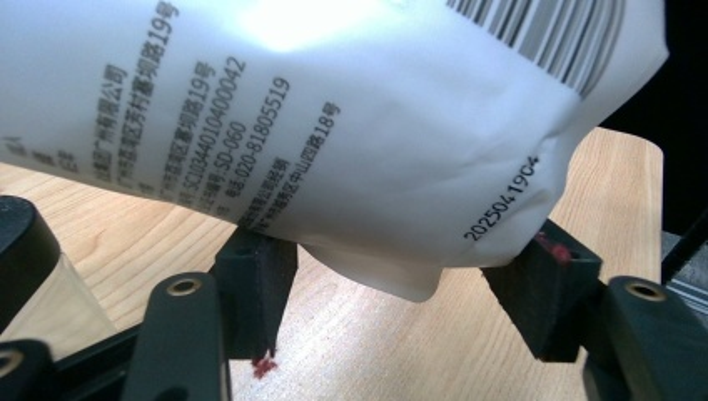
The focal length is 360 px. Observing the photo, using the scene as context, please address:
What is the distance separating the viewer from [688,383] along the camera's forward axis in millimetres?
46

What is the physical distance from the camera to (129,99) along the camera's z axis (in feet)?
0.193

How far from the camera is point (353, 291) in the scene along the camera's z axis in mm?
177

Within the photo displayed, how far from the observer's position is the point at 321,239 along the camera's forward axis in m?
0.082

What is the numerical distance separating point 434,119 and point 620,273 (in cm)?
18.9

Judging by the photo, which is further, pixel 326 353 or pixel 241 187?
pixel 326 353

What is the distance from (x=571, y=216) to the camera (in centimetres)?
22.9

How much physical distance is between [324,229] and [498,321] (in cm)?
12.4

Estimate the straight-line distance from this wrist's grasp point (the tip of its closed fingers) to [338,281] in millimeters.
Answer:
78

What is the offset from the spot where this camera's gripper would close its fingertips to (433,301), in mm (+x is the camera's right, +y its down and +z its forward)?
(28, 41, 59)

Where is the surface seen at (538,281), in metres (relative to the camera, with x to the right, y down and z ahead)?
(0.037, 0.016, 0.073)

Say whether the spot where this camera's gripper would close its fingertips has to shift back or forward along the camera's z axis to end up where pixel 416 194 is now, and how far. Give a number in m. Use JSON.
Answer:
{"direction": "back", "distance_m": 0.045}

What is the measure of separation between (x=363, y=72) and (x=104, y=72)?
0.041 metres

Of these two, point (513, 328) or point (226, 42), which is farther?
point (513, 328)

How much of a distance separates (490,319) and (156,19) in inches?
6.55

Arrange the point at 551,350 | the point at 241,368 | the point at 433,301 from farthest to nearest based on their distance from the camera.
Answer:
the point at 433,301
the point at 241,368
the point at 551,350

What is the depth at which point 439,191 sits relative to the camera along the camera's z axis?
0.223 ft

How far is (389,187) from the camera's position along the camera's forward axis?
6.8 cm

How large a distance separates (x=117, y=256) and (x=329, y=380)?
134 mm

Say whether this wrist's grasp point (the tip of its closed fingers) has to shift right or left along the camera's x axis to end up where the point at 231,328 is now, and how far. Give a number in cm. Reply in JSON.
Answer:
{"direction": "left", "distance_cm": 3.3}

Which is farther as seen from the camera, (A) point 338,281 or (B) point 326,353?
(A) point 338,281

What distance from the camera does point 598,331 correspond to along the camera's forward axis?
6.4 cm

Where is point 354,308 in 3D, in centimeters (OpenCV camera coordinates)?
(0.0, 5.0, 16.9)

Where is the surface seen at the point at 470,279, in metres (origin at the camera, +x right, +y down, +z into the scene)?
(0.059, 0.040, 0.184)

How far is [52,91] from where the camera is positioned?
58 mm

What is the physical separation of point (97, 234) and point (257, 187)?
189 mm

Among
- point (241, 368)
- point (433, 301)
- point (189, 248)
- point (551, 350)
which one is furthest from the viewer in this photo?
point (189, 248)
